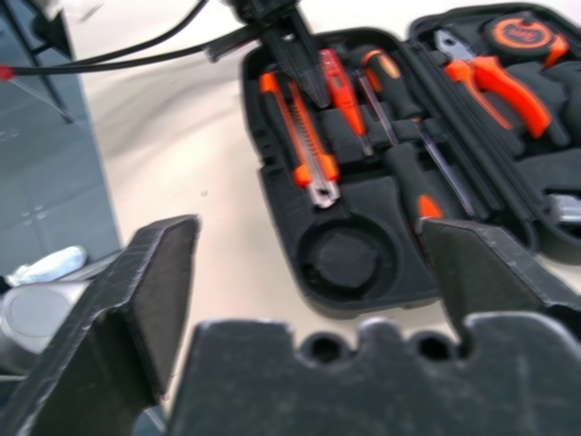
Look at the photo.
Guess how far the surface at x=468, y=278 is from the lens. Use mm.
Around 79 mm

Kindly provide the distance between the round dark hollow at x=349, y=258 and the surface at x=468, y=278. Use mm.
Around 130 mm

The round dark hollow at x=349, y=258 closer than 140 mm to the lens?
Nope

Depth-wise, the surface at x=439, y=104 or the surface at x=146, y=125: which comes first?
The surface at x=439, y=104

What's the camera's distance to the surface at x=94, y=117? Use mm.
Around 312 mm

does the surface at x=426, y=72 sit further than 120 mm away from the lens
Yep

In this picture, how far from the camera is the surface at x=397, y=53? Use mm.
Around 304 mm

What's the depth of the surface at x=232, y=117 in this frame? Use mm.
Around 305 mm

